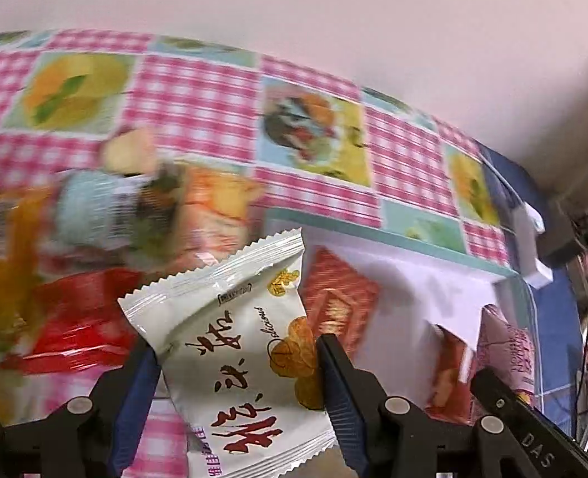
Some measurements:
the spot at pixel x=462, y=267 depth estimate (mm) ... 300
straight-line distance the spot at pixel x=167, y=13 to the spot at pixel x=316, y=77 (mm) ... 183
the spot at pixel x=167, y=13 z distance from camera (mm) ... 295
distance from camera to the spot at pixel x=316, y=77 (mm) ... 359
